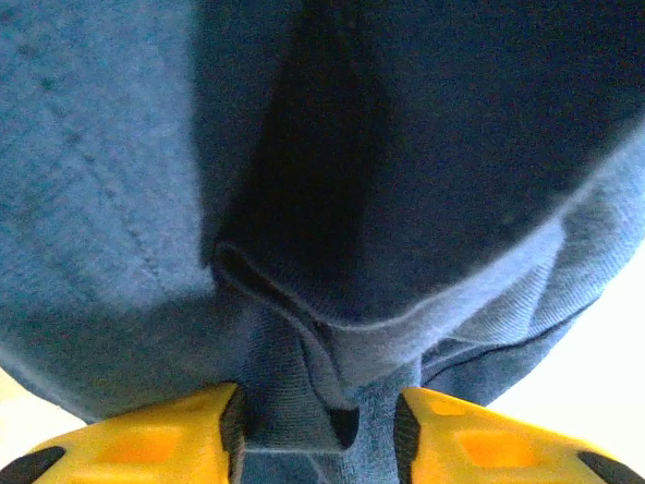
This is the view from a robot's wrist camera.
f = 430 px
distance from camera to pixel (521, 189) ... 5.9 centimetres.
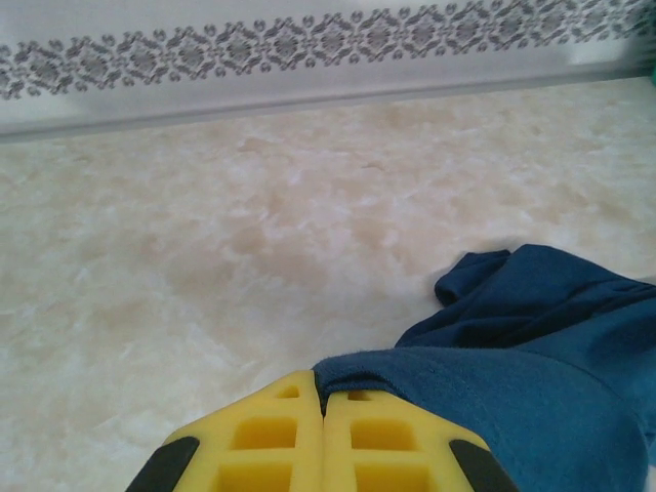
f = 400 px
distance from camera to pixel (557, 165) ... 49.2 centimetres.
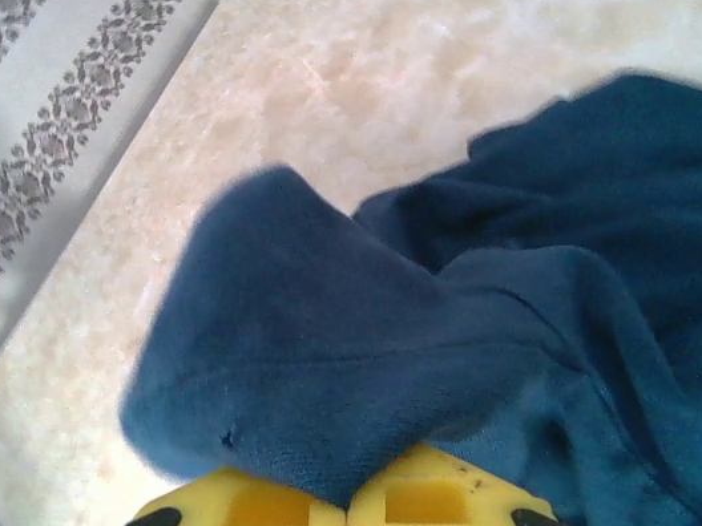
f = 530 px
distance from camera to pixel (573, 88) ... 32.3 centimetres.
